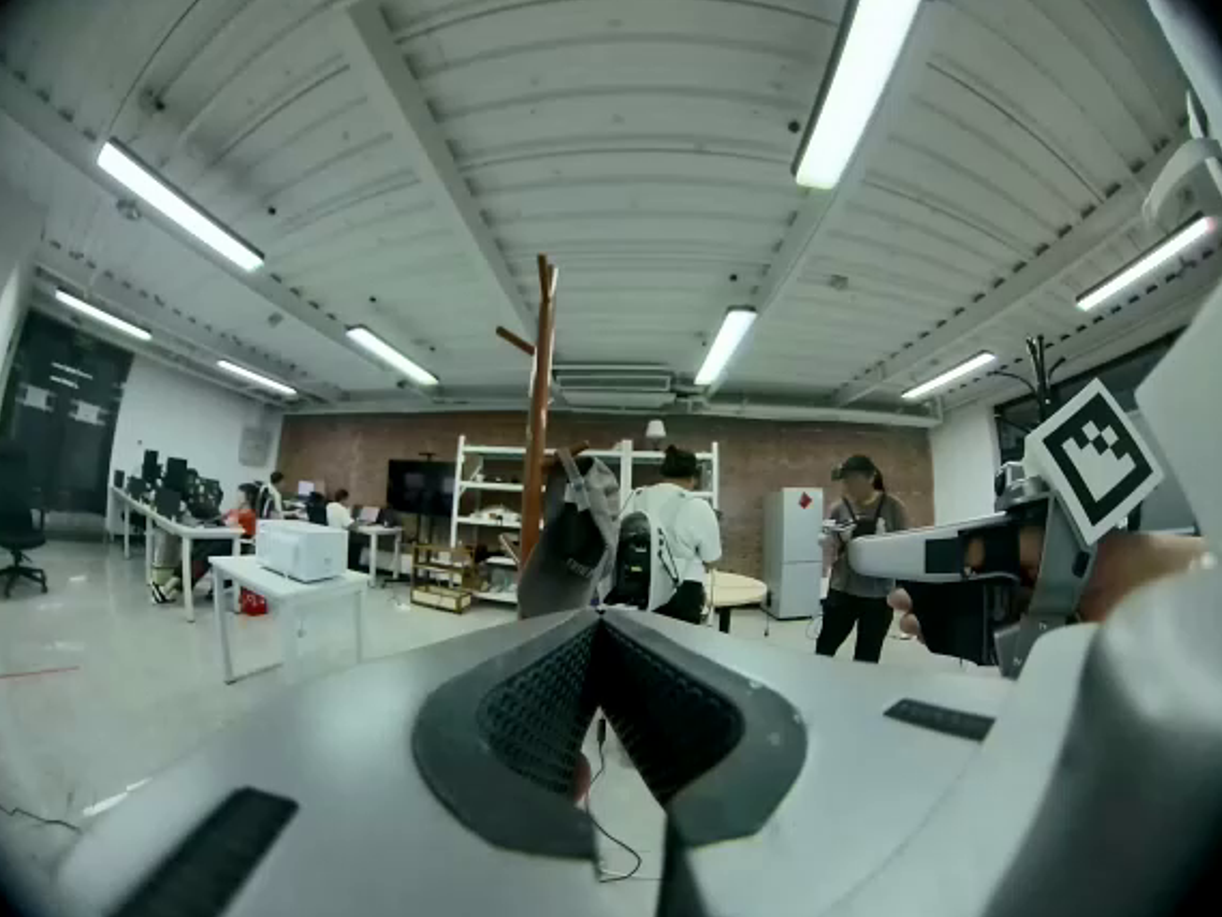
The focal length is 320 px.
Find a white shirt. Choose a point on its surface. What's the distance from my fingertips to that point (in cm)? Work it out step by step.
Where the fingertips would meet: at (617, 603), depth: about 11.0 cm
White shirt: at (688, 525), depth: about 152.5 cm
Forward = object depth - fingertip depth = 152.5 - 11.0 = 141.5 cm
Right of the fingertips: about 44.5 cm
Down from the fingertips: about 29.3 cm
Straight-line distance = sqrt(forward^2 + right^2 + down^2) = sqrt(141.5^2 + 44.5^2 + 29.3^2) = 151.2 cm
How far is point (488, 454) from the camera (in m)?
3.921
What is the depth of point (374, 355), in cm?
307.5
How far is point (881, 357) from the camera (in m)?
2.830
